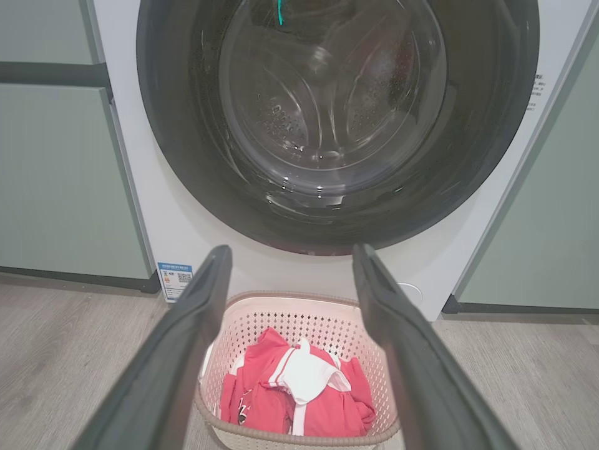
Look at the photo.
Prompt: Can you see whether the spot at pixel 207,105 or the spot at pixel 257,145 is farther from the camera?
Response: spot at pixel 257,145

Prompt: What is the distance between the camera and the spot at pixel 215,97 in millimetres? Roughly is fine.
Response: 431

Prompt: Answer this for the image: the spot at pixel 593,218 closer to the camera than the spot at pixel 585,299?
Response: yes

